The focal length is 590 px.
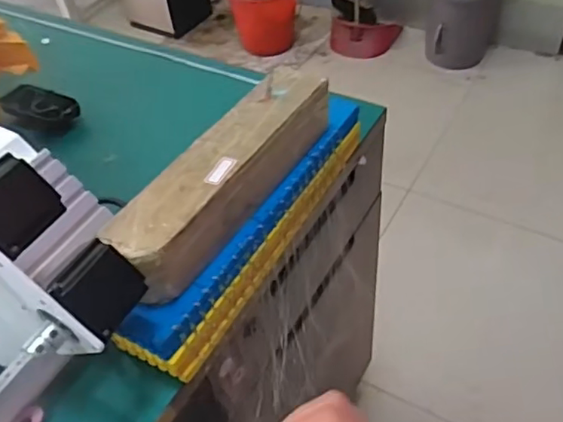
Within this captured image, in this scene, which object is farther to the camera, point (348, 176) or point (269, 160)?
point (348, 176)

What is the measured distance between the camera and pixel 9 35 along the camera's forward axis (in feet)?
2.189

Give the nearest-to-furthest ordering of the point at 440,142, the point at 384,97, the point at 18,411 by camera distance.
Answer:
the point at 18,411 → the point at 440,142 → the point at 384,97

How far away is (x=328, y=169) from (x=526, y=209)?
1.102 meters

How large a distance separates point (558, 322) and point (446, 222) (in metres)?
0.428

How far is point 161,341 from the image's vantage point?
0.462 metres

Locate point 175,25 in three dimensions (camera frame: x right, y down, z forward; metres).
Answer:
(-0.492, -0.860, 2.714)

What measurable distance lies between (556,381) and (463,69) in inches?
54.48

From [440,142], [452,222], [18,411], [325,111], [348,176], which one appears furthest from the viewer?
[440,142]

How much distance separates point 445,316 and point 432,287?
90 millimetres

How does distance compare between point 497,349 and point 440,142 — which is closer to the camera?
point 497,349

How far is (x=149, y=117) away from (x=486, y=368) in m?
1.091

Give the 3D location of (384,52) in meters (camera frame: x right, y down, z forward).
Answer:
(0.442, -0.684, 2.524)

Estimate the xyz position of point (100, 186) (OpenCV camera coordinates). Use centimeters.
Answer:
(-24.1, -3.3, 78.2)

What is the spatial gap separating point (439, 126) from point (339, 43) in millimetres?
746

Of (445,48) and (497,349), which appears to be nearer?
(497,349)

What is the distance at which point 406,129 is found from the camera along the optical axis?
1938 millimetres

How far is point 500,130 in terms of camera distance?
1.829 m

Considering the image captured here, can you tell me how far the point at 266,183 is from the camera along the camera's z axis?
0.561 metres

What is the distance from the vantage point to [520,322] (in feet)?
4.788

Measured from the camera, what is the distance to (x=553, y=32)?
7.801 feet

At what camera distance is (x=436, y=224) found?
171.1cm

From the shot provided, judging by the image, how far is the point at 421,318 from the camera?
1652 millimetres
